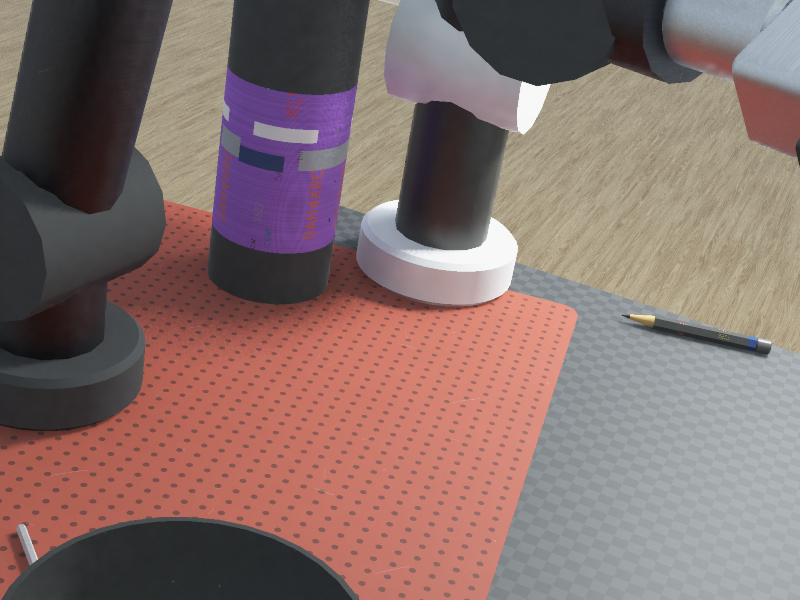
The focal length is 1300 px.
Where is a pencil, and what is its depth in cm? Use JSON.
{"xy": [704, 333], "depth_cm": 96.3}
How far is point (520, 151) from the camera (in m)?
4.01
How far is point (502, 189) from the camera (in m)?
3.71
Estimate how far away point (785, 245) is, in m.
3.67
